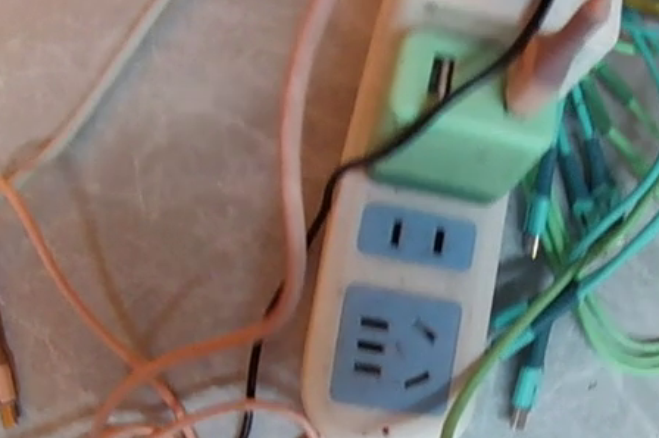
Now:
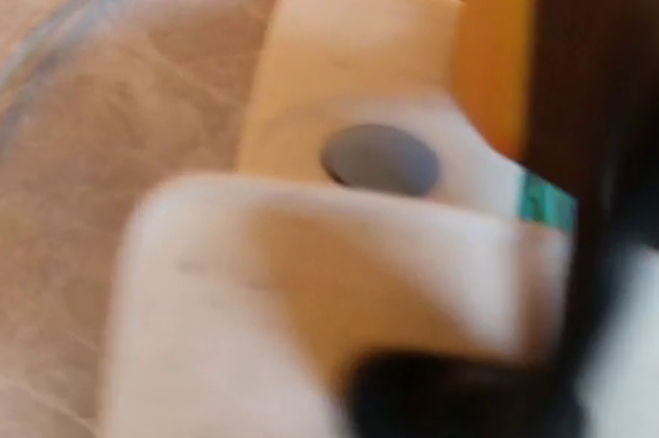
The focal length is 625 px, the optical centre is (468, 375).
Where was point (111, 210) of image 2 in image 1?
[291, 16]
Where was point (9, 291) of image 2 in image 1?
[210, 55]
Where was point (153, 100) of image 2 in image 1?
out of view
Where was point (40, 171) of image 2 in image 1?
out of view
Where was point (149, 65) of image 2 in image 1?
out of view
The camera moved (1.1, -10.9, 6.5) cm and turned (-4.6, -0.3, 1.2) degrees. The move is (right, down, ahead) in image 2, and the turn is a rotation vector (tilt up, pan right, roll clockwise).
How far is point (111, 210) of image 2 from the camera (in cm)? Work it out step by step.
Match in image 1: (291, 16)
Lens distortion: too large to triangulate
Depth by eye ≈ 11.5 cm
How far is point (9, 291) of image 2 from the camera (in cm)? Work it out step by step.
Match in image 1: (210, 55)
Lens distortion: too large to triangulate
Depth by eye ≈ 11.2 cm
